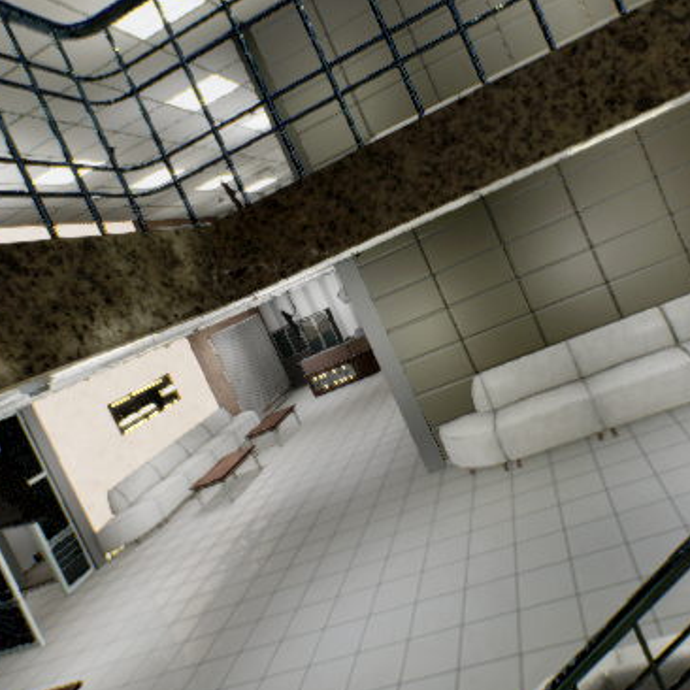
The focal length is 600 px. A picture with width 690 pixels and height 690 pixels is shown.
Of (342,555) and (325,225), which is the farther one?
(342,555)

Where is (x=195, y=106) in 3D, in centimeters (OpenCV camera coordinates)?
(-257, -415, 1021)

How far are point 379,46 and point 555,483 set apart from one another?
230 inches

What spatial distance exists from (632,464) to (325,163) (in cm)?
532

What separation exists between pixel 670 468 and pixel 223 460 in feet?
30.2

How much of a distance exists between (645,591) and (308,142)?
7209 millimetres

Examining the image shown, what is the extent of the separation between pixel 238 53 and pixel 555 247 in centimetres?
504

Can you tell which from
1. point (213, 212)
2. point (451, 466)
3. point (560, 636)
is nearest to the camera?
point (560, 636)

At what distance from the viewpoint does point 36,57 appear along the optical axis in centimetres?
674

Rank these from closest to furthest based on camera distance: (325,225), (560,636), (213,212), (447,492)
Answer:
(325,225), (560,636), (447,492), (213,212)

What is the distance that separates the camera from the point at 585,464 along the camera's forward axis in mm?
6933

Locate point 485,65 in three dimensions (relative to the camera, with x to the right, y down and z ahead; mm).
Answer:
(1801, -3581, 7360)

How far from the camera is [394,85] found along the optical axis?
303 inches

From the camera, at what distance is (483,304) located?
8071 mm

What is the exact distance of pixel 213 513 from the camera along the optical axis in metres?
11.7

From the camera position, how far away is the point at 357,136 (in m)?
2.22

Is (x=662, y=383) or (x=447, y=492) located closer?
(x=662, y=383)

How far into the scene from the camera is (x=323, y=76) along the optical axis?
25.9 feet

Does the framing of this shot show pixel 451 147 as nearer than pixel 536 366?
Yes

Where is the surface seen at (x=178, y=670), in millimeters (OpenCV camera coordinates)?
(-1756, 3424, 6797)

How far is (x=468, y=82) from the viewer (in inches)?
294

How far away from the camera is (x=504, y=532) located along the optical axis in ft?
20.9

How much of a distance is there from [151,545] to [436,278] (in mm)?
7450
